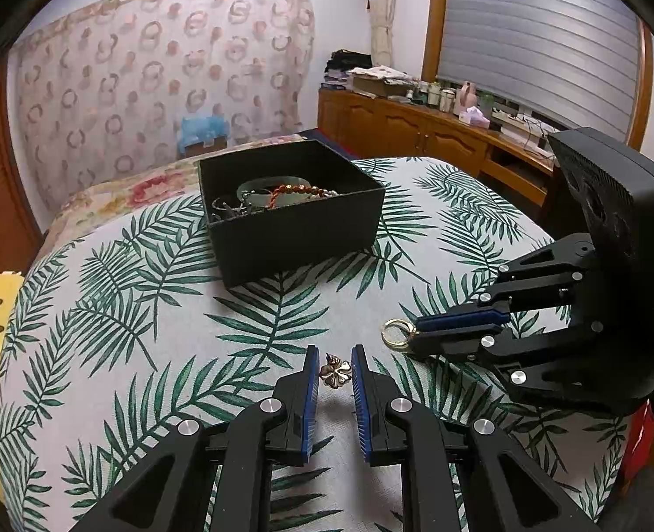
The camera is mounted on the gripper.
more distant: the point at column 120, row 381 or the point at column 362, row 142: The point at column 362, row 142.
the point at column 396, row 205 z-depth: 28.7 centimeters.
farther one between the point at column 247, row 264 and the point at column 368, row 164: The point at column 368, row 164.
